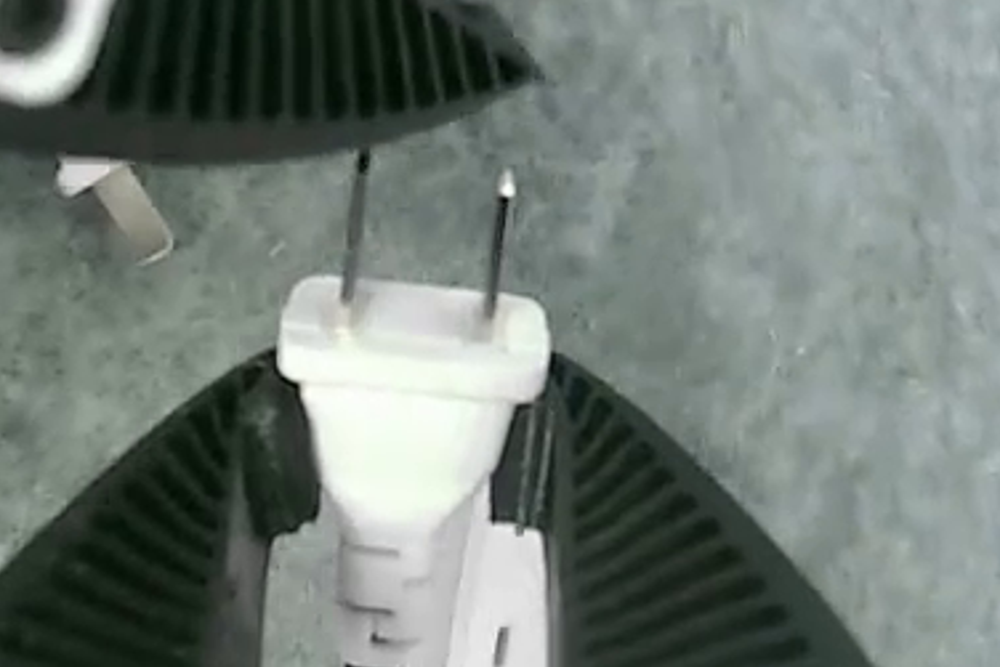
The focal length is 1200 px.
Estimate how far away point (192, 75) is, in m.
0.088
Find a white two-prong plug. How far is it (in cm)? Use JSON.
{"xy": [416, 376], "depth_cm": 12.2}
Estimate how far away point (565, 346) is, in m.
0.228
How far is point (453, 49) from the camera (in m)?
0.122
